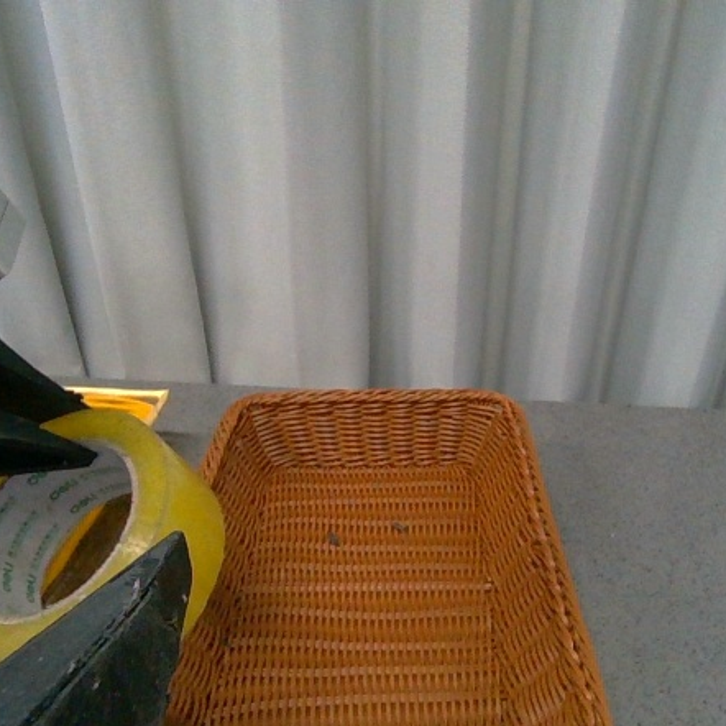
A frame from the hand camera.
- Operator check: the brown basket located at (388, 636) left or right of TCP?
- That's left.
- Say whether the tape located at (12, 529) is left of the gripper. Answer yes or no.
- Yes
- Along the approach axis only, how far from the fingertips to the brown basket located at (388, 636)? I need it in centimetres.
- 20.4 centimetres along the approach axis.
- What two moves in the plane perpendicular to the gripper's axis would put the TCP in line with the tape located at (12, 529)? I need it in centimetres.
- You'd move 18.2 centimetres to the left and 12.8 centimetres down.
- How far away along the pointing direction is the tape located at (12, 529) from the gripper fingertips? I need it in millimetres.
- Roughly 150 millimetres.
